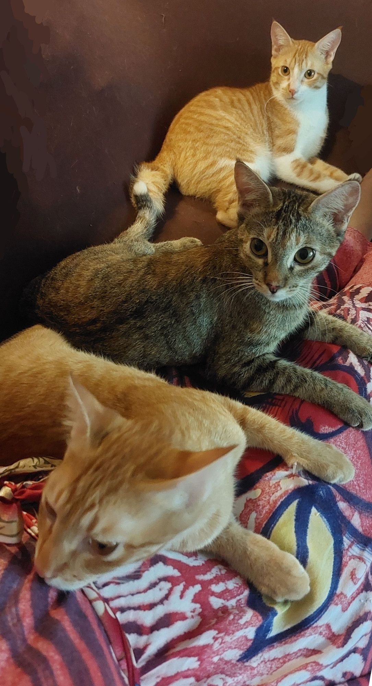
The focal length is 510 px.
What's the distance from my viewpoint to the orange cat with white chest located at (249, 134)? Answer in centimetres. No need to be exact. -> 71
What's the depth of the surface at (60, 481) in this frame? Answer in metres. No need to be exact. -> 0.31
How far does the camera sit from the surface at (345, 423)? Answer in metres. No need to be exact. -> 0.43
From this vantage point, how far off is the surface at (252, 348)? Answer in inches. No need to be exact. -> 20
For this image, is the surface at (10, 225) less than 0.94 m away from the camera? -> yes
